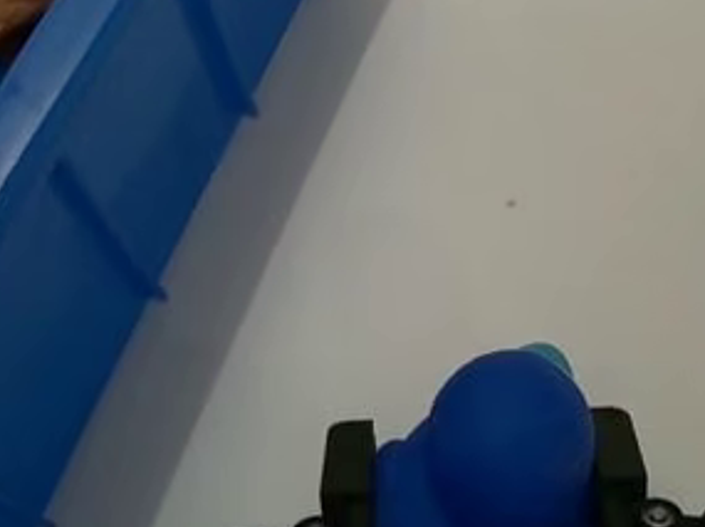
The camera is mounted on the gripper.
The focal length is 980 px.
Prompt: How much distance separates the camera from point (189,184)? Reply in plain English.
Response: 20.6 centimetres from the camera.

Prompt: How far from point (132,444) is point (562,340)? Reply in plain English.
Response: Roughly 8.5 centimetres.

Prompt: How far does point (562,340) lie from the point of view of this shot? Reply in plain English.
Response: Its depth is about 19.1 centimetres.

Prompt: Is it more than 10 centimetres from the camera to point (35,3)? Return a boolean.
Response: True

